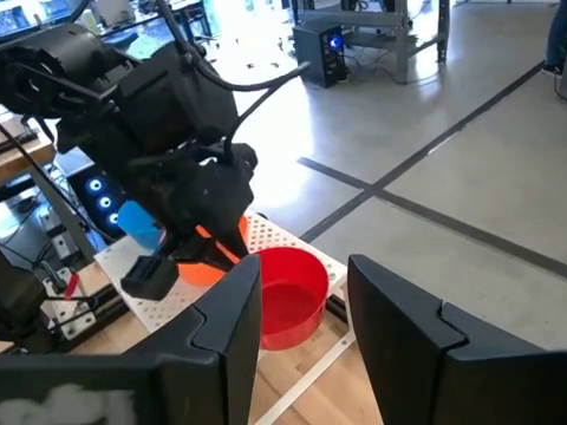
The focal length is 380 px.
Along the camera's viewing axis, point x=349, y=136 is 2.74 m out.
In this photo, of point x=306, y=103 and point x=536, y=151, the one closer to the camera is point x=536, y=151.
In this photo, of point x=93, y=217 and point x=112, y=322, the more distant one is point x=93, y=217.
